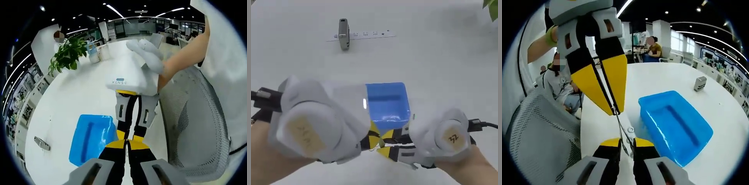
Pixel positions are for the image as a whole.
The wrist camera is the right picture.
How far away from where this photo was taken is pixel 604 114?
223mm

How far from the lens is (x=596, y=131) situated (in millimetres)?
179

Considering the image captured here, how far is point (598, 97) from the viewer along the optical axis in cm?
6.2

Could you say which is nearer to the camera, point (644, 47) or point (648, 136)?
point (648, 136)

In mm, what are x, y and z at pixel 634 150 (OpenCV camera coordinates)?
(9, 54, 71)

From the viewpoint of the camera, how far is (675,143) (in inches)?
5.36

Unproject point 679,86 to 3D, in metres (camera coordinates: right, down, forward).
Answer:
(0.258, -0.055, 0.329)

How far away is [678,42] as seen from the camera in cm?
335.9

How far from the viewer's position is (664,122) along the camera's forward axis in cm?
18.5

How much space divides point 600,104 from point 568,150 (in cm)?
17.7

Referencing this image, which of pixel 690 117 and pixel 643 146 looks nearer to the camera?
pixel 643 146

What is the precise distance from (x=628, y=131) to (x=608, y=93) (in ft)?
0.568

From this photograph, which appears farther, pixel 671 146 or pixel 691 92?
pixel 691 92

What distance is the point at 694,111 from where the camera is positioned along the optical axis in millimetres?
141

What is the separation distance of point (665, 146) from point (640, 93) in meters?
0.215

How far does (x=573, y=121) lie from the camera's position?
7.20 inches

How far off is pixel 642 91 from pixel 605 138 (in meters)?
0.214

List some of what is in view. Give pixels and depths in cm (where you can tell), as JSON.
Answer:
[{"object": "container", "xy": [678, 127], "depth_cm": 16.7}, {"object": "tweezers", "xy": [620, 129]}, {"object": "washer", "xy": [631, 129], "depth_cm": 18.1}]
